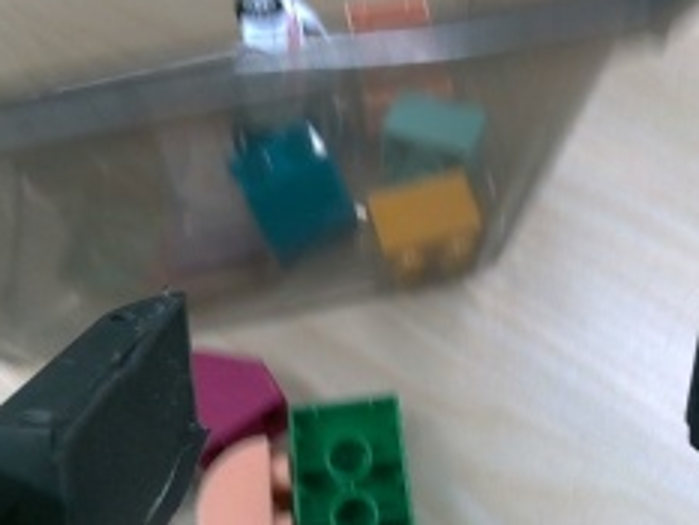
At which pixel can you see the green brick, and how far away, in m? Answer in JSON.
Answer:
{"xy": [352, 493], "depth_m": 0.176}

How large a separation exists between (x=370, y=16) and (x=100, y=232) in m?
0.148

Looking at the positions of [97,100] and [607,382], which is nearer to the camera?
[97,100]

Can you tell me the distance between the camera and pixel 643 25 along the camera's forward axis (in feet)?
0.358

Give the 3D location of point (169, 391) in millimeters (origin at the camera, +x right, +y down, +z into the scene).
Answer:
(-24, 17, 87)

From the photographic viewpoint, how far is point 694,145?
249mm

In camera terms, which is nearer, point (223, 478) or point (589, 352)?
point (223, 478)

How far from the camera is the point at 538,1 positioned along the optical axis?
0.109 m

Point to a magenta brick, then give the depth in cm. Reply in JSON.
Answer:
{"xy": [235, 394], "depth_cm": 18.3}

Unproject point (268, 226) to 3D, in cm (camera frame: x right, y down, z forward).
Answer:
(-2.0, -0.9, 16.6)

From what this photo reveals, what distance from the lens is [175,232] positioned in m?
0.161

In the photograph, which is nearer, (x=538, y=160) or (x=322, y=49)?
(x=322, y=49)

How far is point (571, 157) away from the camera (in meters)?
0.250

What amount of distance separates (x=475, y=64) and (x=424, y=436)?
13.0cm

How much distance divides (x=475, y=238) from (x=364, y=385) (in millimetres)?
60

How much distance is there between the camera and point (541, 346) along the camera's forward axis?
0.705ft

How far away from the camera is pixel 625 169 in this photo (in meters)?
0.246

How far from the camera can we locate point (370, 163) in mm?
151

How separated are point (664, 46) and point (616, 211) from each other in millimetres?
90
